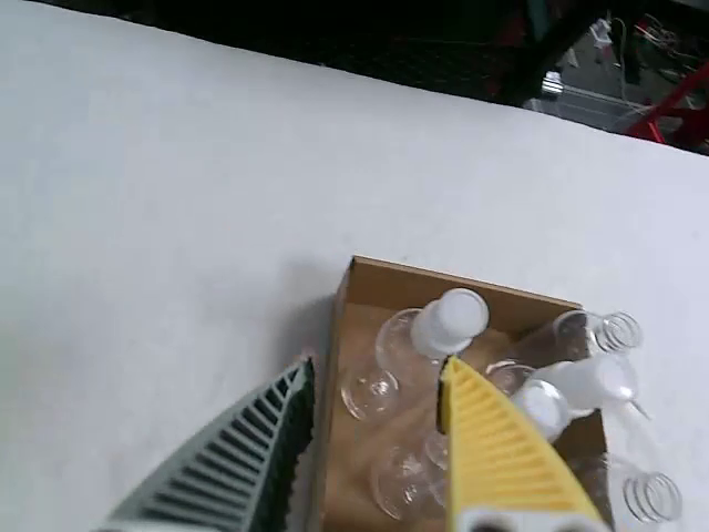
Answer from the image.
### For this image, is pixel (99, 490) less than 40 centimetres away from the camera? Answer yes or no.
Yes.

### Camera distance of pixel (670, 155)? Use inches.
Around 20.3 inches.

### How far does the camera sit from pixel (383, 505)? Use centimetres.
About 28.8 centimetres from the camera.

